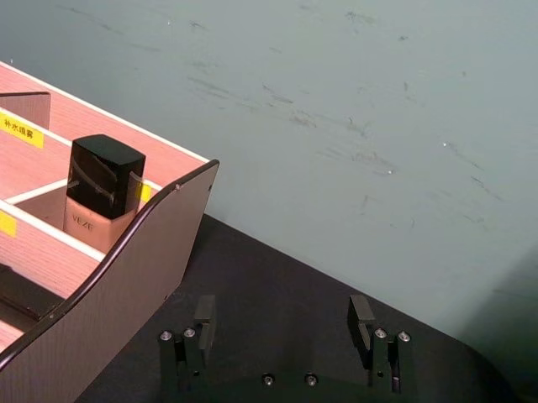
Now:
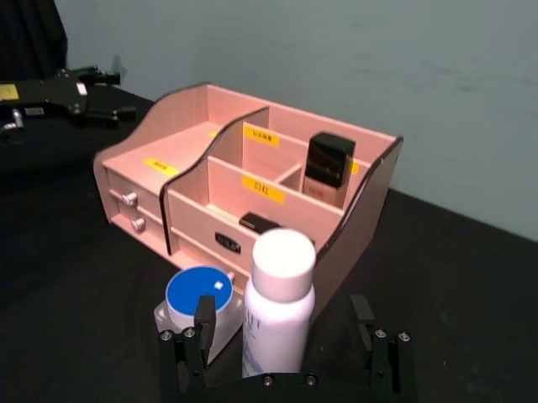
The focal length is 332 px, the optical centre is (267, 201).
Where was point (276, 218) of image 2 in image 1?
[7, 257]
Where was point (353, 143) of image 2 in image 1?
[142, 156]
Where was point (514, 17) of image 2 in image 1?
[342, 59]
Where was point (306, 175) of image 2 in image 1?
[68, 194]
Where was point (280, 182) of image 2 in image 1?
[21, 201]
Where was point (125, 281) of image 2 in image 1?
out of view
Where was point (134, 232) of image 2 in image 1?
out of view
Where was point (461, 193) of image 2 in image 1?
[289, 233]
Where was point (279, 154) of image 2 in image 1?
[44, 160]
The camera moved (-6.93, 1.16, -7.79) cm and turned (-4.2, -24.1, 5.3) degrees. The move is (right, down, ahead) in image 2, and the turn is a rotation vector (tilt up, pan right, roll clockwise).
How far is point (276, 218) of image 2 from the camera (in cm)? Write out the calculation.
In image 1: (7, 257)
Lens distortion: small
With the camera's turn undone = (7, 257) rotated by (4.2, 24.1, -5.3) degrees = (189, 237)
Disparity in x = 189 - 276 = -87 px
Pixels from centre = 189 - 267 = -78 px
Depth = (focal length * move right - pixels from centre * move ahead) / disparity = (332 * (-6.93) - (-78) * (-7.79)) / (-87) = (-2300.76 - 607.62) / (-87) = -2908.38 / (-87) = 33.4 cm
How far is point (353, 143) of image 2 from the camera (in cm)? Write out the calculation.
In image 1: (142, 156)
Lens distortion: small
With the camera's turn undone = (142, 156) rotated by (4.2, 24.1, -5.3) degrees = (282, 139)
Disparity in x = 282 - 353 = -71 px
Pixels from centre = 282 - 267 = 15 px
Depth = (focal length * move right - pixels from centre * move ahead) / disparity = (332 * (-6.93) - 15 * (-7.79)) / (-71) = (-2300.76 - (-116.85)) / (-71) = -2183.91 / (-71) = 30.8 cm
